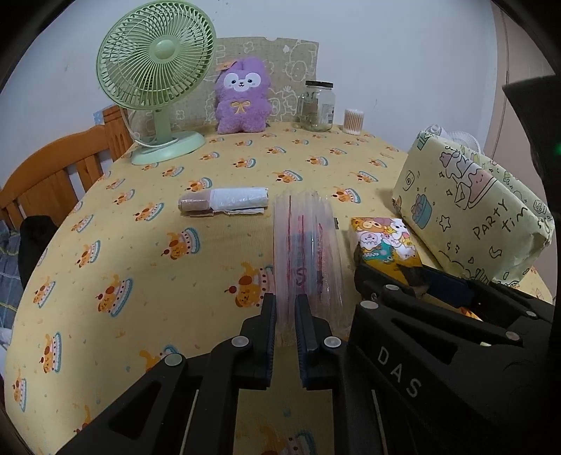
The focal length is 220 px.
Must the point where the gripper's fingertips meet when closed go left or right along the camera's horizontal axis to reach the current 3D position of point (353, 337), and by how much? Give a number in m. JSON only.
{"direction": "right", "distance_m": 0.027}

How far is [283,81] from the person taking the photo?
1.592ft

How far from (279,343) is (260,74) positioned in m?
0.564

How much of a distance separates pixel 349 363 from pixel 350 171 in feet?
0.975

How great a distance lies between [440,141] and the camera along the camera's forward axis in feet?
0.452

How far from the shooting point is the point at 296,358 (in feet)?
0.359

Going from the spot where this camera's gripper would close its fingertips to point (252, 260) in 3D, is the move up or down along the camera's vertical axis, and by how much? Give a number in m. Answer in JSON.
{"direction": "up", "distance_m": 0.023}

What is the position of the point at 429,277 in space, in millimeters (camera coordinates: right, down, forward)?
(105, 23, 128)

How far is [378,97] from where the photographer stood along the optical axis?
1.818ft

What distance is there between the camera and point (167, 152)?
0.345 meters

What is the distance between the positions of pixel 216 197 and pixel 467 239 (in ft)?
0.751

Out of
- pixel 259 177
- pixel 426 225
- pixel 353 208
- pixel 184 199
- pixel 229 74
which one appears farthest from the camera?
pixel 229 74

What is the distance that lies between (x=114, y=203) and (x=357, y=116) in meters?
0.579

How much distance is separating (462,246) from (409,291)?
0.095 metres

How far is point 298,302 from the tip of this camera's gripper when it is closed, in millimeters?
26

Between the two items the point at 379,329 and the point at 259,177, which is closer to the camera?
the point at 379,329

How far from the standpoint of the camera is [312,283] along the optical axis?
13.1 centimetres

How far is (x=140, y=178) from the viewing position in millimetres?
286

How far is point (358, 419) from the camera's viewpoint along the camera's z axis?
40mm

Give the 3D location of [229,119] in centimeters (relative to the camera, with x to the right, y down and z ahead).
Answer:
(-12.6, -29.4, 43.7)

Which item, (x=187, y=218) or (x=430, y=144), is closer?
(x=430, y=144)

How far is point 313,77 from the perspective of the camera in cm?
48.9

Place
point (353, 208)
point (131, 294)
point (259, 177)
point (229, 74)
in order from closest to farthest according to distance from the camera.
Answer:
point (131, 294) < point (353, 208) < point (259, 177) < point (229, 74)

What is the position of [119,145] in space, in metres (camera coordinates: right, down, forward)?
(-0.470, -0.284, 0.439)

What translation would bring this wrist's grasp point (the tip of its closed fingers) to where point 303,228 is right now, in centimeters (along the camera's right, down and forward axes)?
(1.4, -4.5, 1.4)

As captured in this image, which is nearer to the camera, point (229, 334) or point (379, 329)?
point (379, 329)

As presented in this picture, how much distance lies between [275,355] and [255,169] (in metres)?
0.253
